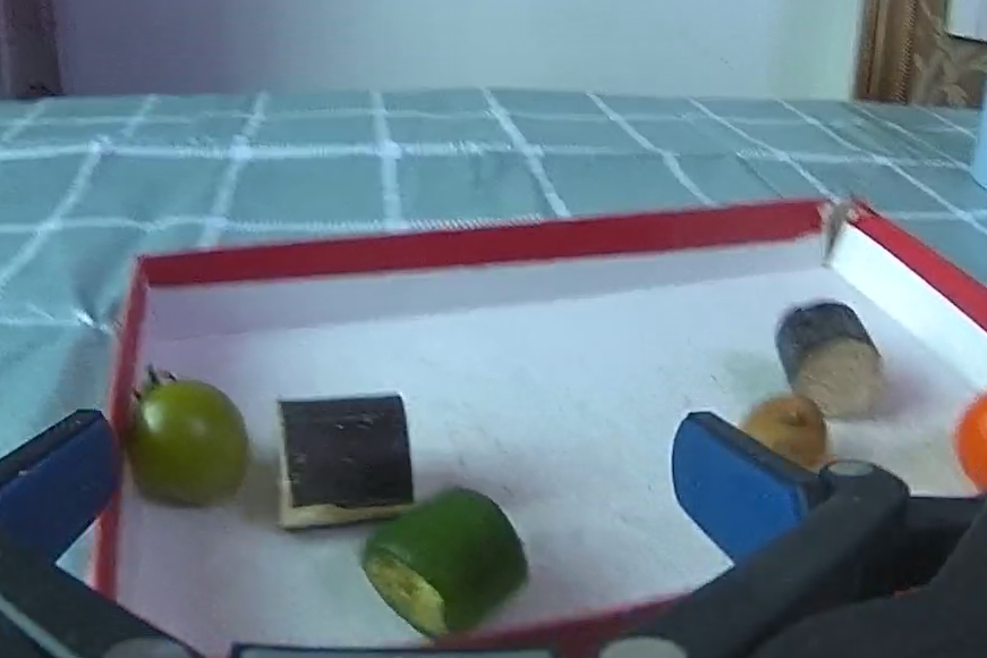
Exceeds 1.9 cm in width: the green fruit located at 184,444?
Yes
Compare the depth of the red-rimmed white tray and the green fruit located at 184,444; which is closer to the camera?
The green fruit
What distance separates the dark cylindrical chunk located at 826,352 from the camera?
25.5 cm
